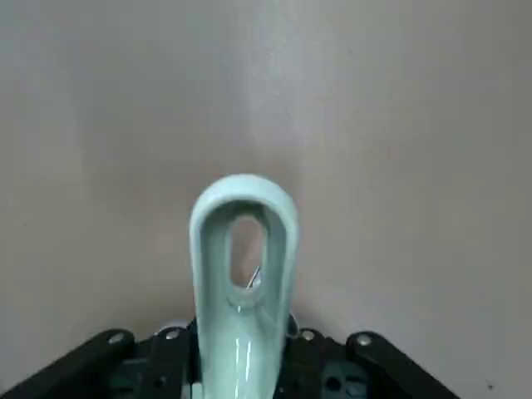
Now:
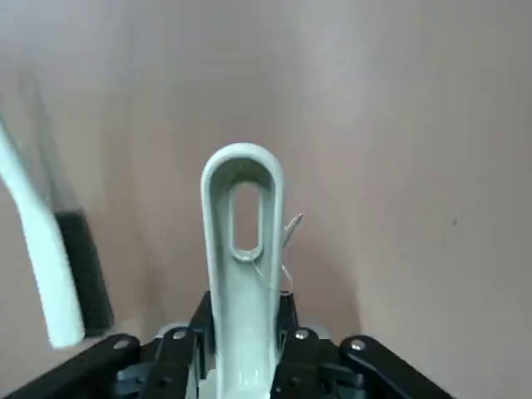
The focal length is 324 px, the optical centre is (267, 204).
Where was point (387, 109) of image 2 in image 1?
[406, 215]
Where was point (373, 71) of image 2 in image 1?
[384, 155]
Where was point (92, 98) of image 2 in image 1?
out of view
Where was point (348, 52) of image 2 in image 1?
[345, 124]
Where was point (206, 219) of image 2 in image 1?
moved
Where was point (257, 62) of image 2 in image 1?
[195, 138]
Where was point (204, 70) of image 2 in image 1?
[101, 149]
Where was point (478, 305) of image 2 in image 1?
out of view
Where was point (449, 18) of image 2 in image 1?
[493, 75]
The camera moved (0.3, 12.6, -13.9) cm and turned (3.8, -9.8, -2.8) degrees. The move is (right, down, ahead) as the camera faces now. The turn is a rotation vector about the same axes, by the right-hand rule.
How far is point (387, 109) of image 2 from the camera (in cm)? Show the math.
In image 1: (406, 215)
Lens distortion: small
Corrected for the turn = (406, 215) rotated by (-3.8, 9.8, 2.8) degrees = (477, 248)
Parallax in y = 248 - 109 = 139 px
Pixels from centre = 248 - 204 = 44 px
Depth = (focal length · move down - pixels from centre · move ahead) / parallax = (324 · 12.6 - 44 · (-13.9)) / 139 = (4082.4 - (-611.6)) / 139 = 4694 / 139 = 33.8 cm
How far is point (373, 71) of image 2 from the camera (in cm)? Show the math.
In image 1: (384, 155)
Lens distortion: small
Corrected for the turn = (384, 155) rotated by (-3.8, 9.8, 2.8) degrees = (452, 181)
Parallax in y = 181 - 71 = 110 px
Pixels from centre = 181 - 204 = -23 px
Depth = (focal length · move down - pixels from centre · move ahead) / parallax = (324 · 12.6 - (-23) · (-13.9)) / 110 = (4082.4 - 319.7) / 110 = 3762.7 / 110 = 34.2 cm
